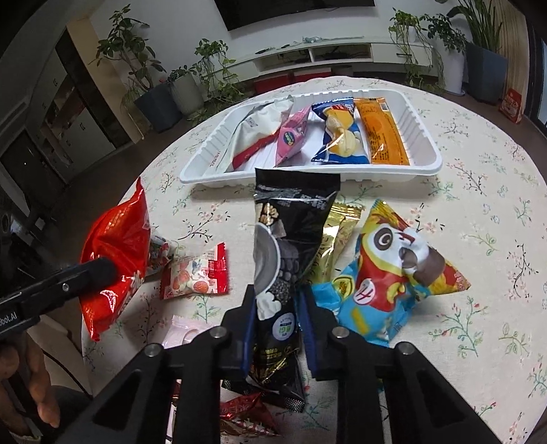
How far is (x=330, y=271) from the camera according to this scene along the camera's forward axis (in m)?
0.134

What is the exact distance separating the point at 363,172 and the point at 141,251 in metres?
0.177

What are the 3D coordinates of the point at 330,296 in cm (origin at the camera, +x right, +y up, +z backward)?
(3.2, -4.1, -11.6)

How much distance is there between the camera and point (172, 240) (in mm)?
214

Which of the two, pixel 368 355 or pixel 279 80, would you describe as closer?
pixel 368 355

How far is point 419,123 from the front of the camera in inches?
6.72

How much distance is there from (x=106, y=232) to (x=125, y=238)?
1.6 cm

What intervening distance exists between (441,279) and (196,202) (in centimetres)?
23.8

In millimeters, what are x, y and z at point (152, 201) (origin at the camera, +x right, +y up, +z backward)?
(-174, 31, -284)

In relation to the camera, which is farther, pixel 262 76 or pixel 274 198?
pixel 262 76

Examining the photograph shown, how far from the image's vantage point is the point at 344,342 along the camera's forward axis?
0.067 metres

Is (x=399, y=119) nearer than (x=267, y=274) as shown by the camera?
No

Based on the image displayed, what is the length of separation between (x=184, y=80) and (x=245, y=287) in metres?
2.125

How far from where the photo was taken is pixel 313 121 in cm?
27.0

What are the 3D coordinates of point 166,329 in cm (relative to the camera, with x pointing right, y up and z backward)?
(-8.8, -8.6, -14.9)

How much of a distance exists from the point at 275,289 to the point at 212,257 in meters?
0.090

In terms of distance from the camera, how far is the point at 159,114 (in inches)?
71.17

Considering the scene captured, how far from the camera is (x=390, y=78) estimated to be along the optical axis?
4.371 ft

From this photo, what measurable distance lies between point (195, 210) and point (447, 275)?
23.2 cm

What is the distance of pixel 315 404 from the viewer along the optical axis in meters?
0.091

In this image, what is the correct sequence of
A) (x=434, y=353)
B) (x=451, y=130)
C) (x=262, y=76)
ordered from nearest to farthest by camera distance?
(x=434, y=353), (x=451, y=130), (x=262, y=76)

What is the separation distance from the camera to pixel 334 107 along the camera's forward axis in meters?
0.214

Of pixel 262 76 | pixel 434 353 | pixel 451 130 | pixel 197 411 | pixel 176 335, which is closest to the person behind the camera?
pixel 197 411
